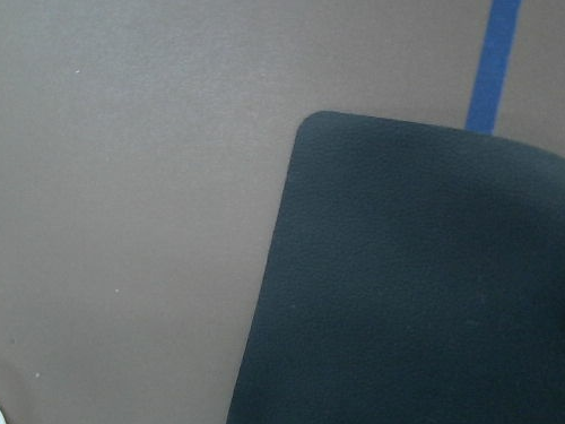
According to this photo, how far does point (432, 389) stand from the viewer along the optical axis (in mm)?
190

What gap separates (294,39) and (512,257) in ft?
0.39

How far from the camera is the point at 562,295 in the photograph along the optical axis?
180mm

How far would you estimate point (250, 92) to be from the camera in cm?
21.9

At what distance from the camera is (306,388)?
8.03 inches

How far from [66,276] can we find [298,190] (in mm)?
117

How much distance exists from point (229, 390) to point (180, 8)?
6.56 inches

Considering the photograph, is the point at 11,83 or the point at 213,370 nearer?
the point at 213,370

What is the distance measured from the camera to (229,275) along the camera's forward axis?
0.709 feet

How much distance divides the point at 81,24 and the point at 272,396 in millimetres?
191

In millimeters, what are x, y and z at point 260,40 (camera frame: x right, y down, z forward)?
(-9, -72, 219)

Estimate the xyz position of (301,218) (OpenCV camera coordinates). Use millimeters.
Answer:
(7, 3, 209)

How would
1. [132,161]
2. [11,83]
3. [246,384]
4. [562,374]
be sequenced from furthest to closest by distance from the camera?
[11,83] → [132,161] → [246,384] → [562,374]

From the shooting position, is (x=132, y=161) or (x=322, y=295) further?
(x=132, y=161)

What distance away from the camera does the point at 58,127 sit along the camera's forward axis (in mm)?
245

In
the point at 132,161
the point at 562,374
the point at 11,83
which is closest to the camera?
the point at 562,374

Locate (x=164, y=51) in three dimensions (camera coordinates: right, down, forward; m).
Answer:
(-0.053, -0.072, 0.232)

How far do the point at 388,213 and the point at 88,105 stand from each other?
0.480 feet

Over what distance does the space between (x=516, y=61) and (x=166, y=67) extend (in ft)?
0.47

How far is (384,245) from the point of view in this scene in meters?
0.20

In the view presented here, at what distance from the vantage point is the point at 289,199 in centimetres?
21.1

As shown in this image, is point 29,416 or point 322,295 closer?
point 322,295

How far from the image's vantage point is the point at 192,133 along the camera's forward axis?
0.23 metres
